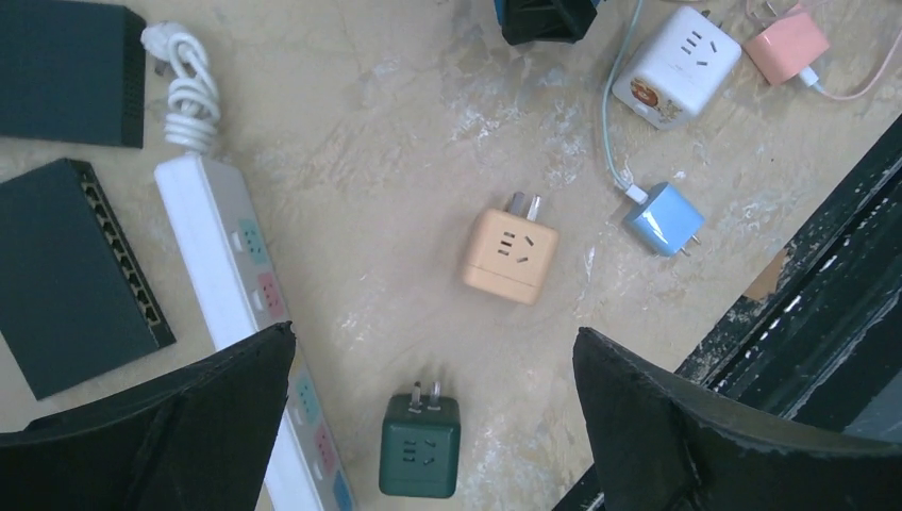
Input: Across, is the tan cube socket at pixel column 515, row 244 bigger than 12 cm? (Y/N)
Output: N
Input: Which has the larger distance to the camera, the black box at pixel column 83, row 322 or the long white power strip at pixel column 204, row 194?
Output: the black box
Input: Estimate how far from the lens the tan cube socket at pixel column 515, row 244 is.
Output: 31.6 cm
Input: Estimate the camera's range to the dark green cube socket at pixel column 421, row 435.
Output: 32.4 cm
